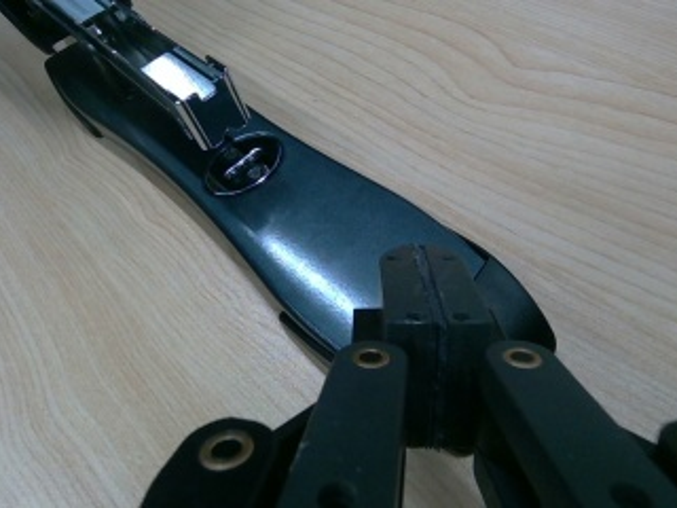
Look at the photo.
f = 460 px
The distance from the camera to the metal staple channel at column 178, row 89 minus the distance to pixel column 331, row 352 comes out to 2.2 cm.
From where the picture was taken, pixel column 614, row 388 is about 10.7 cm away.
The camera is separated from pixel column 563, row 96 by 16.3 cm.
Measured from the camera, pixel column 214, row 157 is 15.9 cm away.
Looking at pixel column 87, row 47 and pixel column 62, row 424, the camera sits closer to pixel column 62, row 424.
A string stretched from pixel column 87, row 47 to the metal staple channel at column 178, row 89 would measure 6.4 cm.
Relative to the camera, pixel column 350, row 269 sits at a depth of 12.5 cm.
